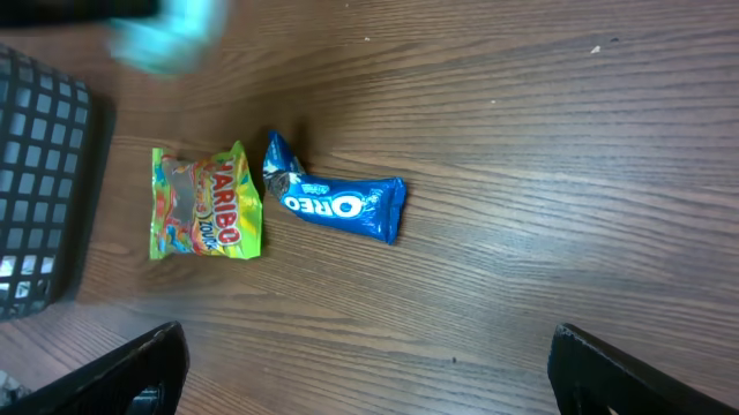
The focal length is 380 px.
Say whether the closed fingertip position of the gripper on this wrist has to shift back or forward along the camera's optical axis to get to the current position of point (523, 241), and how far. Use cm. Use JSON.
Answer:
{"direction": "forward", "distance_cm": 21.7}

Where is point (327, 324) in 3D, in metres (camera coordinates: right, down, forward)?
(-0.039, 0.121, 0.382)

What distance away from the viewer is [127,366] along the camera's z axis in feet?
0.236

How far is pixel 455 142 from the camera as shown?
0.347 meters

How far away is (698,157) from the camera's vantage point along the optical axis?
26.8cm

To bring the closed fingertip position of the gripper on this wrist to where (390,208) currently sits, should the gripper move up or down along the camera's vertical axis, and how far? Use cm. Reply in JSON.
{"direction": "up", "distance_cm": 3.3}

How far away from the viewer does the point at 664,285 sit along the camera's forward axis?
0.879 ft

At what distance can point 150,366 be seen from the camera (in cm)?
7.9

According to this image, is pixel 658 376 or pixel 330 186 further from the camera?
pixel 330 186

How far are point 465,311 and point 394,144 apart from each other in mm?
171

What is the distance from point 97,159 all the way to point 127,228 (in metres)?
0.122

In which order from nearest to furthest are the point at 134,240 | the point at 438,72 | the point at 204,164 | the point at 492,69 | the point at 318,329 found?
the point at 492,69 → the point at 438,72 → the point at 318,329 → the point at 204,164 → the point at 134,240

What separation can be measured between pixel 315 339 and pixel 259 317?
0.253 ft

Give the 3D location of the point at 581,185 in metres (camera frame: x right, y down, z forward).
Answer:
(0.173, -0.017, 0.298)

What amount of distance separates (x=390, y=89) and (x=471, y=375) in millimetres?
279

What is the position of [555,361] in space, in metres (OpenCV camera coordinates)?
(0.047, 0.039, 0.092)

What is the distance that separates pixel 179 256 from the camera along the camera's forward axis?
19.11 inches

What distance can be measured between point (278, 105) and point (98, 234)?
368mm

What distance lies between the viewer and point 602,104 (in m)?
0.299

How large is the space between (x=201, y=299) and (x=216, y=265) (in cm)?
4.7

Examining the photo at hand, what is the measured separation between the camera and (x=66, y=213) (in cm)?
53.1

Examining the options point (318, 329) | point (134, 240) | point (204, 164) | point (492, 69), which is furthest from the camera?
point (134, 240)

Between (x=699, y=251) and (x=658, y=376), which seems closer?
(x=658, y=376)

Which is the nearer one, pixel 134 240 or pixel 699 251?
pixel 699 251

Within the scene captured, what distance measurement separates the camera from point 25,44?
744mm

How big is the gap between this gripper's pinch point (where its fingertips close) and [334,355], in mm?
304

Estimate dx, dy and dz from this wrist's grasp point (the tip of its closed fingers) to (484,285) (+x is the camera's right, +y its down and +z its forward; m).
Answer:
(0.102, 0.034, 0.226)
